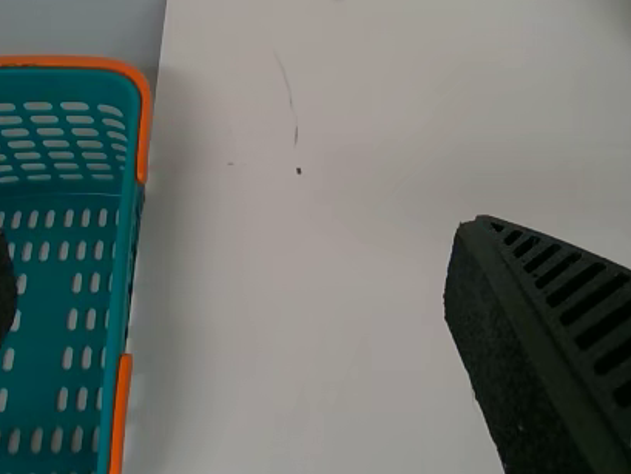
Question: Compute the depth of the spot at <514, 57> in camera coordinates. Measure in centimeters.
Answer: 55.2cm.

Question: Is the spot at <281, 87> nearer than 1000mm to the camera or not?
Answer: Yes.

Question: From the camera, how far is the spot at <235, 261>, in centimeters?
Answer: 45.5cm.

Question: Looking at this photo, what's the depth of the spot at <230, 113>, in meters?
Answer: 0.505m.

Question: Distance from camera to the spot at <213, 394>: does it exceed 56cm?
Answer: No.

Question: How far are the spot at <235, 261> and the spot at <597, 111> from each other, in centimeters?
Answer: 34.4cm.

